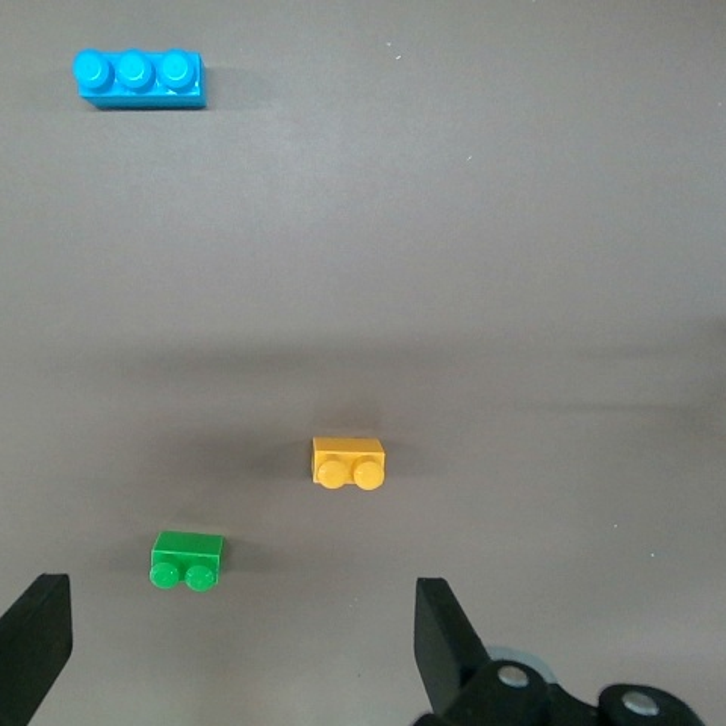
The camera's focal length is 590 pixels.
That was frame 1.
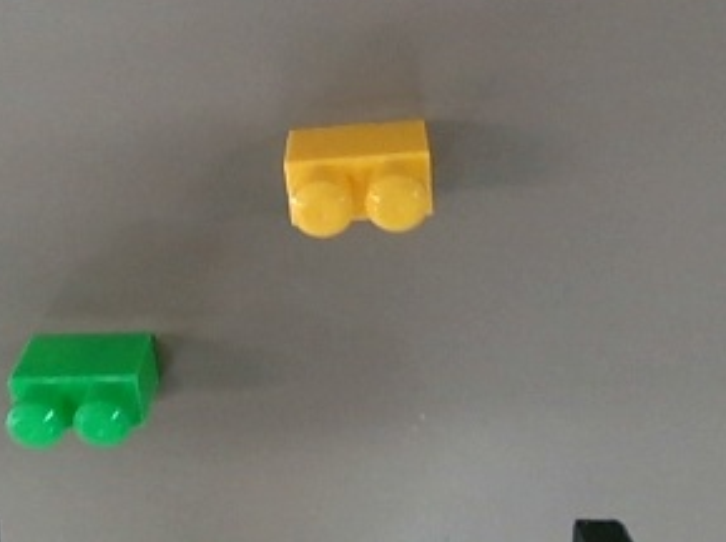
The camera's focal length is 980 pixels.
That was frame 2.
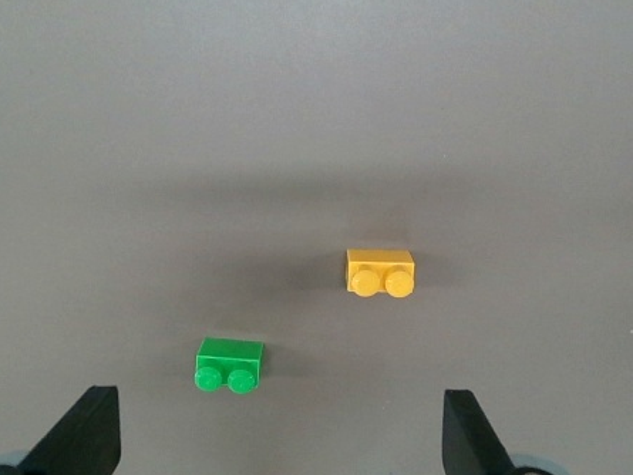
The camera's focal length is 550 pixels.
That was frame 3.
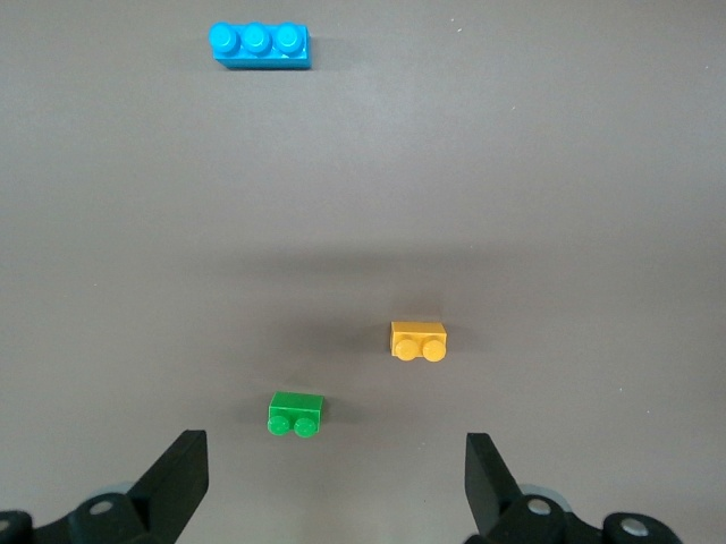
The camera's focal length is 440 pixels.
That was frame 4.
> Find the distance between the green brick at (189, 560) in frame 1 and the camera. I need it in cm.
54.1
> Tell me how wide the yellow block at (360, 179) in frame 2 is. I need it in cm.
6.2
